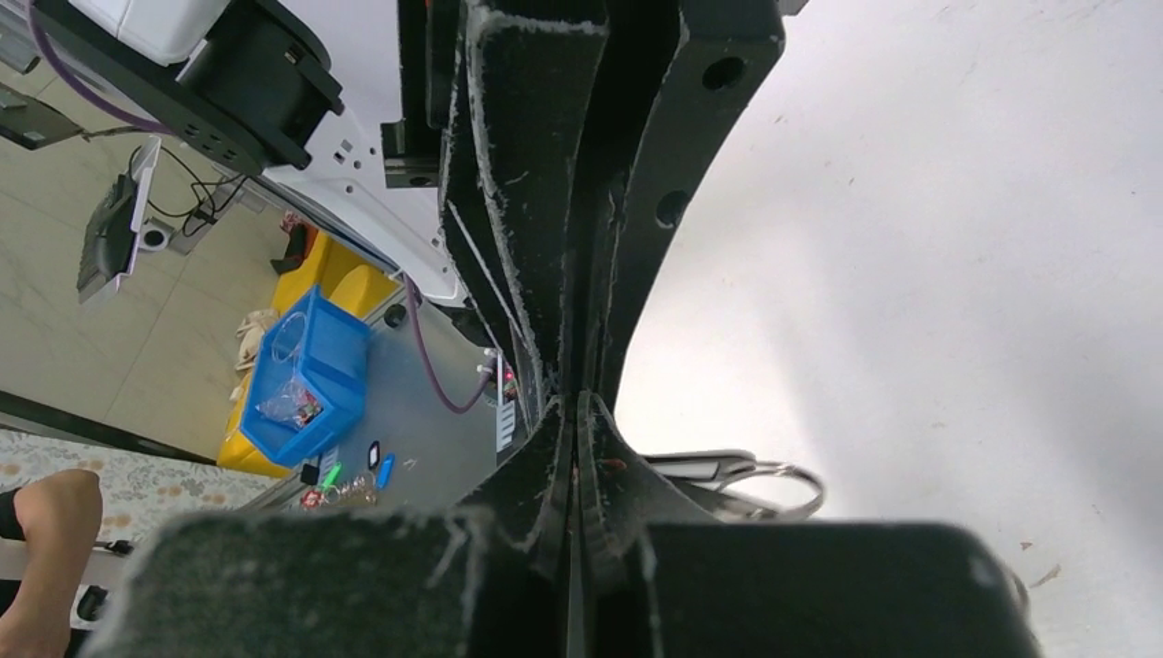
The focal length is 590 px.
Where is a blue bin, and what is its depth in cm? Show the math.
Pixel: (313, 350)
Opposite edges: (255, 444), (358, 321)
Span in the image = √((358 - 255)² + (444 - 321)²) = 160 px
Physical span ≈ 24.0 cm
Distance from the camera = focal length · physical span / span in the image = 590 · 24.0 / 160 = 88.5 cm
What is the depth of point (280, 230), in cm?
337.7
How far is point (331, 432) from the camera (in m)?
0.87
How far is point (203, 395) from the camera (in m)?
2.61
